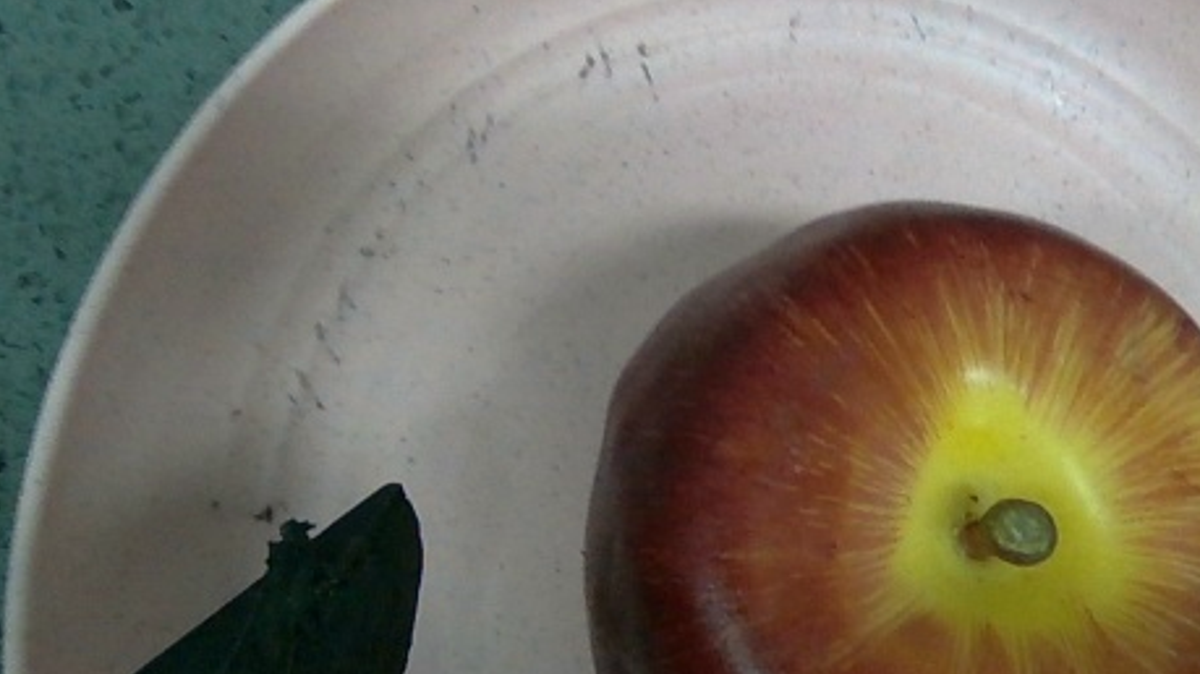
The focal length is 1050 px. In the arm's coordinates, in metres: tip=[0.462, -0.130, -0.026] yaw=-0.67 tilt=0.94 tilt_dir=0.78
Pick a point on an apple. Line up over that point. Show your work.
Apple: pixel (937, 568)
Going straight down, the gripper lands at: (851, 523)
Gap right in the picture ≈ 0.007 m
Gap up in the picture ≈ -0.005 m
Picture right, in the arm's axes = (cos(yaw), sin(yaw)) = (cos(-0.67), sin(-0.67)) = (0.784, -0.621)
Picture up, in the arm's axes = (-sin(yaw), cos(yaw)) = (0.621, 0.784)
Move = gap right * picture right + gap up * picture up = 0.007 * (0.784, -0.621) + (-0.005) * (0.621, 0.784) = (0.002, -0.008) m
Target = tip + move = (0.462, -0.130) + (0.002, -0.008) = (0.464, -0.138) m
Distance to move = sqrt(0.002^2 + (-0.008)^2) = 0.008 m
Already lined up (within 0.02 m)? 0.008 < 0.02, so yes
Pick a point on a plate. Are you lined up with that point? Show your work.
Plate: pixel (568, 192)
Going straight down, the gripper lands at: (851, 523)
Gap right in the picture ≈ -0.030 m
Gap up in the picture ≈ 0.062 m
Picture right, in the arm's axes = (cos(yaw), sin(yaw)) = (cos(-0.67), sin(-0.67)) = (0.784, -0.621)
Picture up, in the arm's axes = (-sin(yaw), cos(yaw)) = (0.621, 0.784)
Move = gap right * picture right + gap up * picture up = -0.030 * (0.784, -0.621) + 0.062 * (0.621, 0.784) = (0.015, 0.067) m
Target = tip + move = (0.462, -0.130) + (0.015, 0.067) = (0.477, -0.063) m
Distance to move = sqrt(0.015^2 + 0.067^2) = 0.069 m
Lined up (within 0.02 m)? 0.069 >= 0.02, so no
